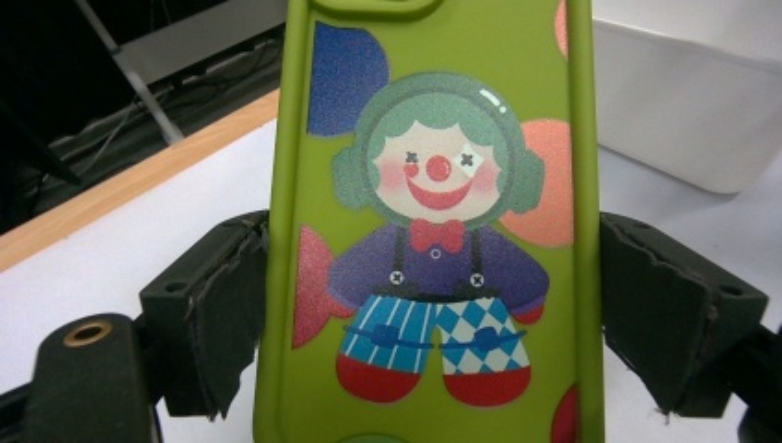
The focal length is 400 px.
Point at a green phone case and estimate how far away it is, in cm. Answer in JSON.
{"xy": [432, 344], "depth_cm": 8.2}
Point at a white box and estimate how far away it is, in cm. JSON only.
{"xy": [688, 52], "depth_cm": 21.9}
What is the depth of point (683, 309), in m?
0.062
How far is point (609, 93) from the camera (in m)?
0.272
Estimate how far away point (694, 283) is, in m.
0.060
